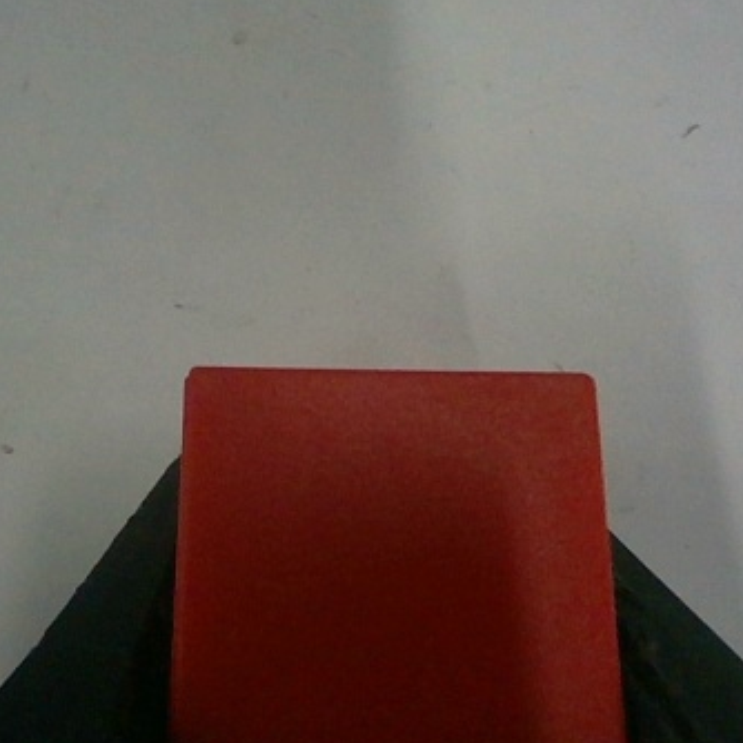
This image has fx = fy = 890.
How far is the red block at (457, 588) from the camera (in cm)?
7.4
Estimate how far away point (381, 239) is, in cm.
12.4
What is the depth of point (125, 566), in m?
0.078
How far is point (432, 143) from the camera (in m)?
0.130
